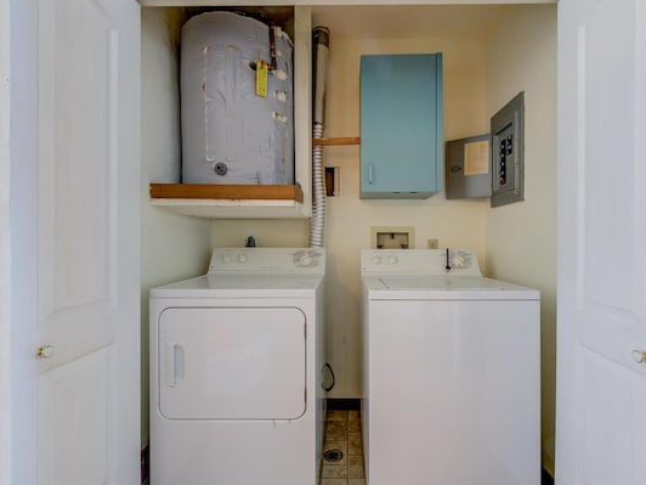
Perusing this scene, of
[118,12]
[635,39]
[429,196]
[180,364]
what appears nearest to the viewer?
[635,39]

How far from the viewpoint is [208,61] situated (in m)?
1.58

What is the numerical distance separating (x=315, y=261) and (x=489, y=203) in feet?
4.33

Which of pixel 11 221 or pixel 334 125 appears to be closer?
pixel 11 221

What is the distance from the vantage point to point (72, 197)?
37.5 inches

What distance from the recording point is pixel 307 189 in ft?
6.01

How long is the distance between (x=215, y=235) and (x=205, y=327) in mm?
1084

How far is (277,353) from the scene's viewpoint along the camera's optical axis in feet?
4.37

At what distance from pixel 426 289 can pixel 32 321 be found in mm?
1315

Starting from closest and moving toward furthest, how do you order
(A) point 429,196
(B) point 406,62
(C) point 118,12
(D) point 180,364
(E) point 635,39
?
(E) point 635,39 → (C) point 118,12 → (D) point 180,364 → (B) point 406,62 → (A) point 429,196

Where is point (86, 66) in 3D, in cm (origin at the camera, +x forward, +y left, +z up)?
(100, 75, 56)

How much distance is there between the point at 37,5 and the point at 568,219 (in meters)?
1.76

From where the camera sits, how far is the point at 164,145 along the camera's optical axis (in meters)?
1.65

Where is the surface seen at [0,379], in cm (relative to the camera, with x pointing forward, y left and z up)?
(78, 78, -34)

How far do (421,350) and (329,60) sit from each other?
2.09 metres

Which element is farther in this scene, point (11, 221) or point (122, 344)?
point (122, 344)

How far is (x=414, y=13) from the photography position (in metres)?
1.97

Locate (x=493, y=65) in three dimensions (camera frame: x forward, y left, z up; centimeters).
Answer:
(200, -121, 124)

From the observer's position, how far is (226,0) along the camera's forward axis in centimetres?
120

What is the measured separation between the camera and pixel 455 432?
49.6 inches

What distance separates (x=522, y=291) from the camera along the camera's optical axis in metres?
1.26

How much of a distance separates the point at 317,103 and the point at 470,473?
220cm

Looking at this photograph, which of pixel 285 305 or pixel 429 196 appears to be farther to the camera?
pixel 429 196
